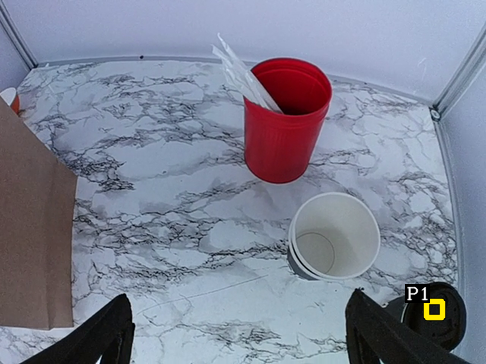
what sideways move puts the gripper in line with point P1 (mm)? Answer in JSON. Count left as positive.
{"left_mm": -201}
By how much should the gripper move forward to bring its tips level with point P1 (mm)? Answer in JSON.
{"value_mm": 51}
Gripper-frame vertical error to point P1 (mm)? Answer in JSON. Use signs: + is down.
{"down_mm": 116}
